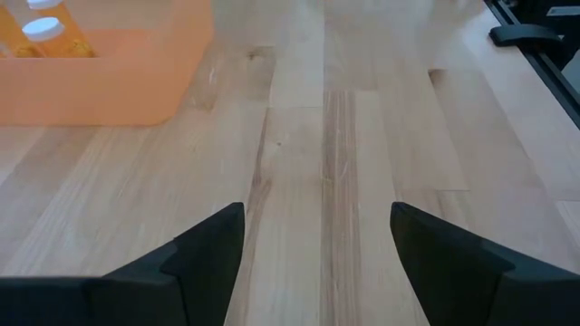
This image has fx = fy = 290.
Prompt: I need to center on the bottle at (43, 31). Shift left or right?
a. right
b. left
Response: b

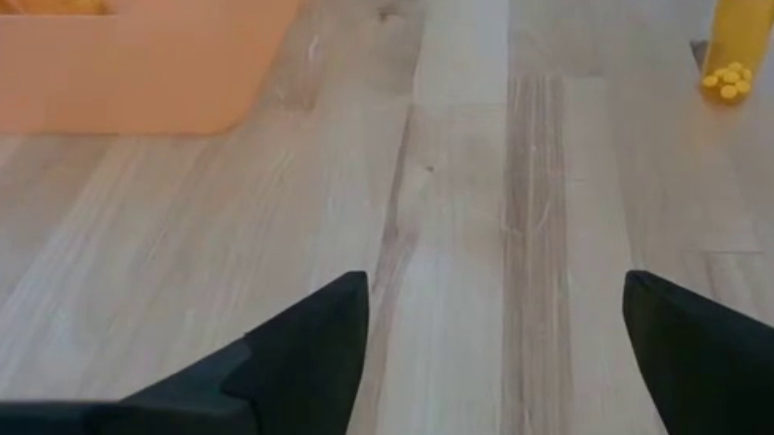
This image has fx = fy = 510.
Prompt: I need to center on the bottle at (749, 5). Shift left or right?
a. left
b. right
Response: b

